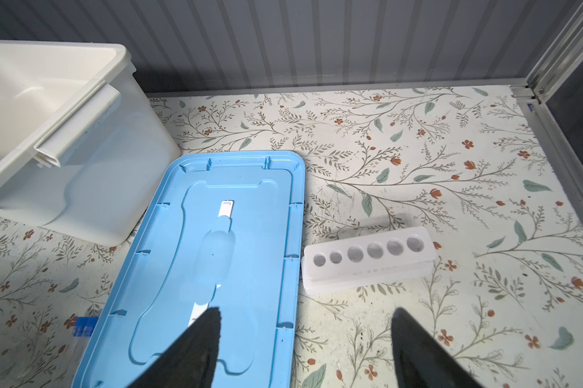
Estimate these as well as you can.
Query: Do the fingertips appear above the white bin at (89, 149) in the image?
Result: no
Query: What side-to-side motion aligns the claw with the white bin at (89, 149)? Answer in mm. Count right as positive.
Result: -255
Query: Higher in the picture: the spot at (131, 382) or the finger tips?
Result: the finger tips
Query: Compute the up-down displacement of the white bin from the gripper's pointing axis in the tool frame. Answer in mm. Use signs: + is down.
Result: -12
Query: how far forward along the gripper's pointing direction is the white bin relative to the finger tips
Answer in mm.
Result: 200
